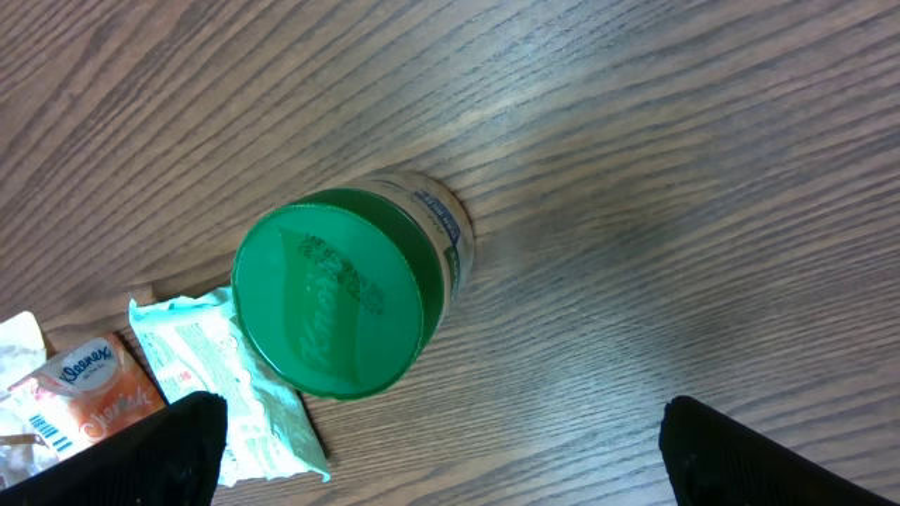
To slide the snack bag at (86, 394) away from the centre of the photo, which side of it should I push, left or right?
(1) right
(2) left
1
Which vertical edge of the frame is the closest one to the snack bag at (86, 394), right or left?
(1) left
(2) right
1
